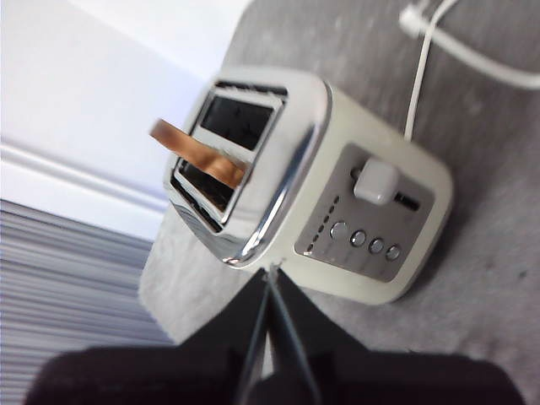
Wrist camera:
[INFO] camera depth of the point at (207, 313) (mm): 621
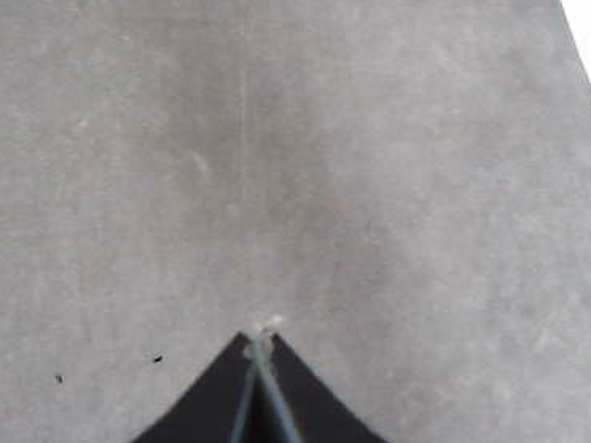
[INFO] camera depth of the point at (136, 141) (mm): 429
